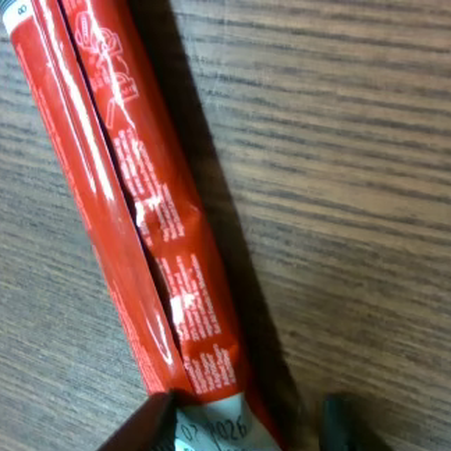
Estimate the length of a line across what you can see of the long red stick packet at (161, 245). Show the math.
Physical size ~ 2.4 cm
Edges: (101, 269), (209, 228)
Size in the image = sqrt((209 - 101)**2 + (269 - 228)**2) = 116 px
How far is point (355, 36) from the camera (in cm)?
8.0
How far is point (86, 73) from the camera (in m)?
0.084
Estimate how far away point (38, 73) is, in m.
0.087
